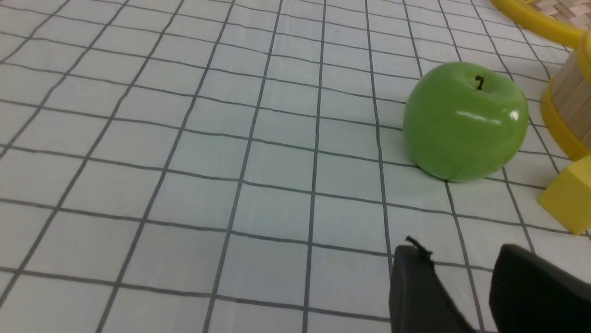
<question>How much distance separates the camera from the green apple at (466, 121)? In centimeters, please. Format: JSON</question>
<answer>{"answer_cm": 26.0}</answer>
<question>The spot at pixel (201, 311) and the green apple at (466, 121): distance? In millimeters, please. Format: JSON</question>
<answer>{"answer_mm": 190}</answer>
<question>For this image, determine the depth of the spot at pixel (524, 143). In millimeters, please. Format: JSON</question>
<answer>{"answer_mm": 348}</answer>
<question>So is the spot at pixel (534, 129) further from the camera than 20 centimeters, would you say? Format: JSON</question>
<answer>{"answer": true}</answer>
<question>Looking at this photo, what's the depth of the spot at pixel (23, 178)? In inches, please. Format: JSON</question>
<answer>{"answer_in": 9.7}</answer>
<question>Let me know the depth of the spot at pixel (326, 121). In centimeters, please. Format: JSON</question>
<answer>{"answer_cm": 32.8}</answer>
